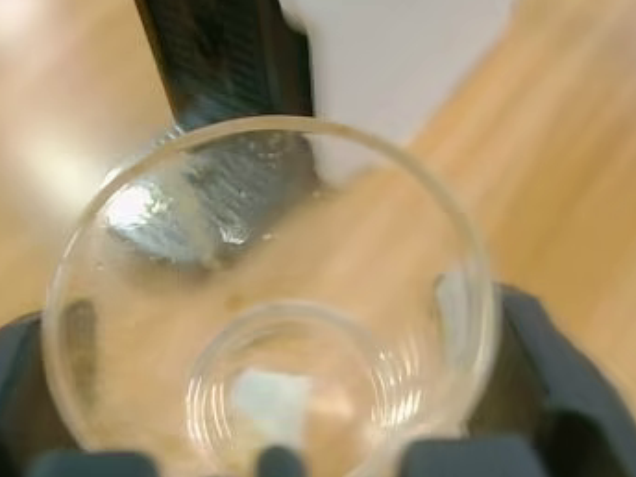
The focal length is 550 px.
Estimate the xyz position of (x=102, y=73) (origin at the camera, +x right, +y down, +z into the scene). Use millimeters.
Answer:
(-149, -113, 393)

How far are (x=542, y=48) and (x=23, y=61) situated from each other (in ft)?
1.15

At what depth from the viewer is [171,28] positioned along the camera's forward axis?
264 millimetres

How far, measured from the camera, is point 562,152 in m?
0.32

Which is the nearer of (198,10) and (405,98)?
(198,10)

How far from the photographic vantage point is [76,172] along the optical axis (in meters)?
0.33

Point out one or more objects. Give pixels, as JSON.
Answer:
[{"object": "glass", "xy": [272, 285]}]

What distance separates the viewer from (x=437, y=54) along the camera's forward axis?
317 mm

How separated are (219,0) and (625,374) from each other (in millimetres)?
224

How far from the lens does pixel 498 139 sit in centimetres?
32.8

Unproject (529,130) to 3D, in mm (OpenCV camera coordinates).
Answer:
(116, -57, 330)

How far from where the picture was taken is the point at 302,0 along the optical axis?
21.4cm

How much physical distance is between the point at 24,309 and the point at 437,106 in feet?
0.85

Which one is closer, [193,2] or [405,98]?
[193,2]

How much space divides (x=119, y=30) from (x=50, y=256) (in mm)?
206

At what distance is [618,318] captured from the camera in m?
0.25

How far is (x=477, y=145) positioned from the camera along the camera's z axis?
325 millimetres
